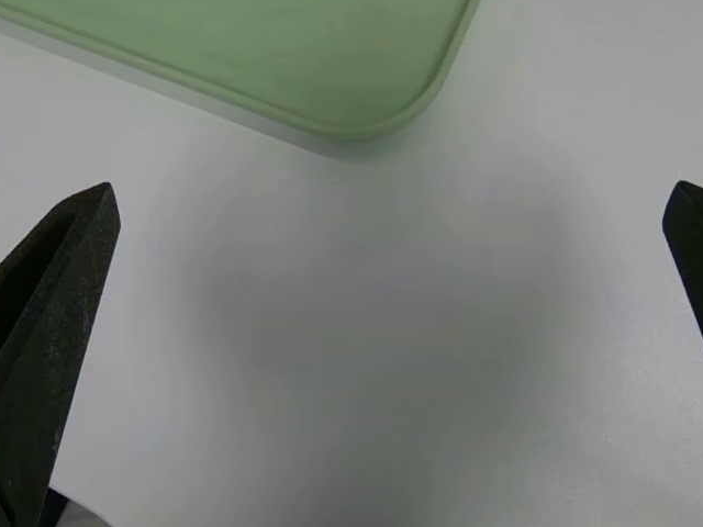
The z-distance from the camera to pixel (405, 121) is 24.1 cm.
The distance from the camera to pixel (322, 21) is 25.6 cm.
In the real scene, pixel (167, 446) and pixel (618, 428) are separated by 14.1 cm, point to point.
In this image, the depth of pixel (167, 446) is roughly 23.3 cm.
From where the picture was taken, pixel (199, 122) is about 25.5 cm away.
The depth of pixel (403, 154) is 24.3 cm.
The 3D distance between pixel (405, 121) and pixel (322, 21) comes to 5.1 cm.
